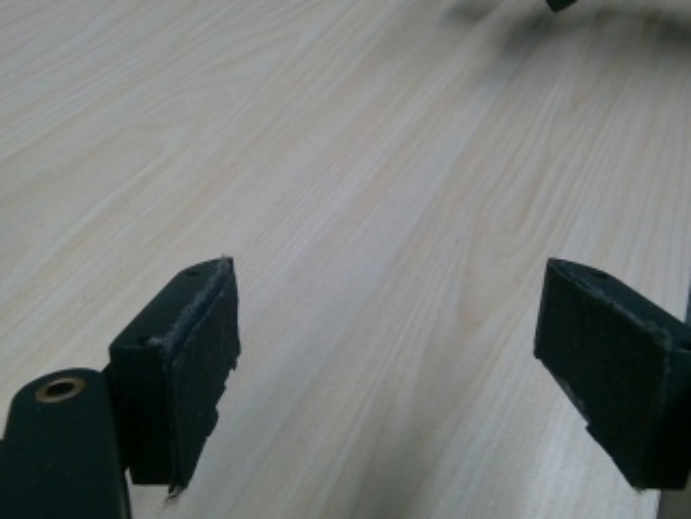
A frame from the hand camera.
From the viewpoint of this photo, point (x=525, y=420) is 14.9 centimeters away.
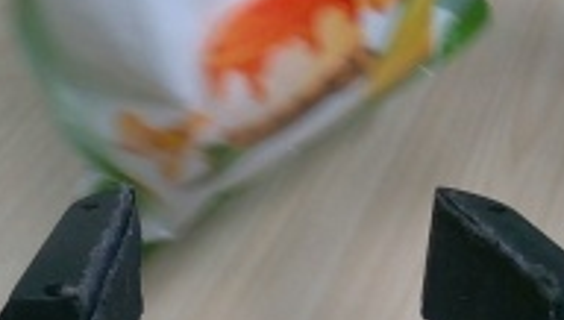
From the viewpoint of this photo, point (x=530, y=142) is 24.6 centimeters away.
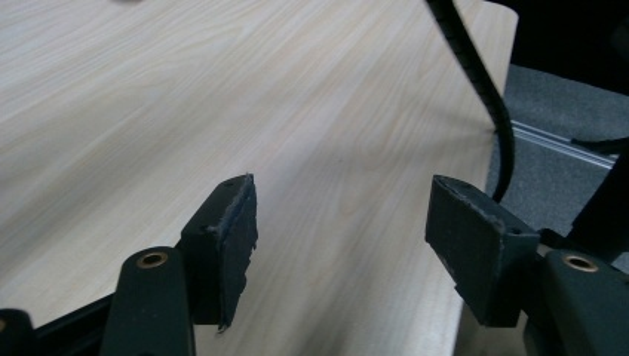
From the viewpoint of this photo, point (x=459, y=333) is 15.7 centimeters away.
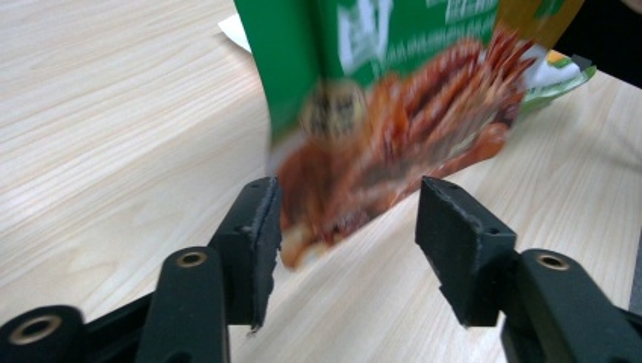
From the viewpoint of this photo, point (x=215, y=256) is 6.8 centimeters away.
